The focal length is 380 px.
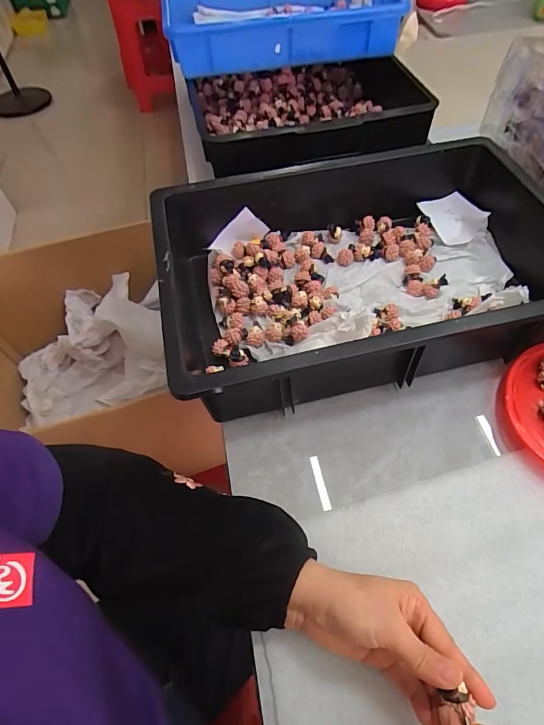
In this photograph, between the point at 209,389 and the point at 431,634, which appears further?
the point at 209,389

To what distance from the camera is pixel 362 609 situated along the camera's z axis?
8.78 inches

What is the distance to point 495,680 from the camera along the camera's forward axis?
0.781 ft

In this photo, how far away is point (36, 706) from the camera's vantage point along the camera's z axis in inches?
7.13

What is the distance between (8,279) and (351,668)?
2.616ft

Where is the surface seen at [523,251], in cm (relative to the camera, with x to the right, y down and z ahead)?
(35.7, -14.7, 54.1)

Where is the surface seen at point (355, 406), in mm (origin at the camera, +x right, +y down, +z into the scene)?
(93, 54, 406)

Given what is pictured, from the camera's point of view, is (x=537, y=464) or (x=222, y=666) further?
(x=222, y=666)

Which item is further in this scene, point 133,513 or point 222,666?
point 222,666

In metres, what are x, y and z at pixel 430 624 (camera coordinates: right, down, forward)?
(0.109, 0.181, 0.228)

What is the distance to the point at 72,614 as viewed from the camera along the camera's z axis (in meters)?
0.219

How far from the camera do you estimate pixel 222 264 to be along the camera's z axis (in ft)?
1.675

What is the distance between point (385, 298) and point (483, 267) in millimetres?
153

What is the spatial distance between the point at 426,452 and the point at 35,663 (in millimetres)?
336

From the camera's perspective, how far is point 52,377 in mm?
752

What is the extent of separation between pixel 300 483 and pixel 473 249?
16.19 inches

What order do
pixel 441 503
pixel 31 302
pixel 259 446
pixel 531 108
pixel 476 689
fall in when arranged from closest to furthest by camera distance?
1. pixel 476 689
2. pixel 441 503
3. pixel 259 446
4. pixel 531 108
5. pixel 31 302

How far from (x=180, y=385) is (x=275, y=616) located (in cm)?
19.2

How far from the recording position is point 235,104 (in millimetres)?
797

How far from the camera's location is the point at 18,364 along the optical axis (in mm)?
817

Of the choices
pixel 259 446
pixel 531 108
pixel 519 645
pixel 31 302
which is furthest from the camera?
pixel 31 302

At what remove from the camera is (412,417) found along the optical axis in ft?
1.278

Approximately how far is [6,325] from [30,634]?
2.346ft
